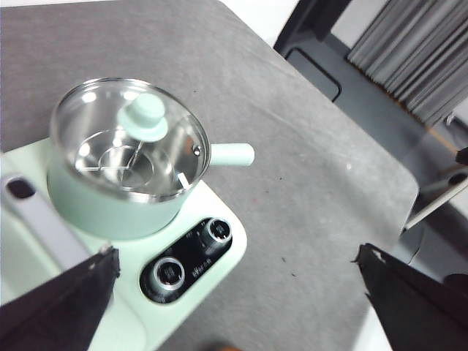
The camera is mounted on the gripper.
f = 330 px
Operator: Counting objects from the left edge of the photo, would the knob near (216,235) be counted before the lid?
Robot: No.
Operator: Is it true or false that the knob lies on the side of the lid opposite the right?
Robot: False.
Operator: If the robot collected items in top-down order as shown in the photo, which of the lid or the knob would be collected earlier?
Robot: The lid.
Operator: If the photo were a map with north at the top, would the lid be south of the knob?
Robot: No.
